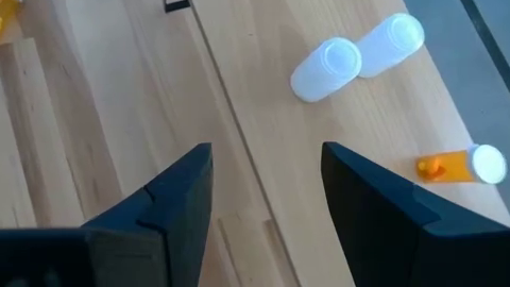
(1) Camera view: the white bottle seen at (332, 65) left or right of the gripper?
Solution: Right.
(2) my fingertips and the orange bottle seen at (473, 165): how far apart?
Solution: 7.7 in.
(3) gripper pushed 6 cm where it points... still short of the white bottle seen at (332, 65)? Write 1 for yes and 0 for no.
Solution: 1
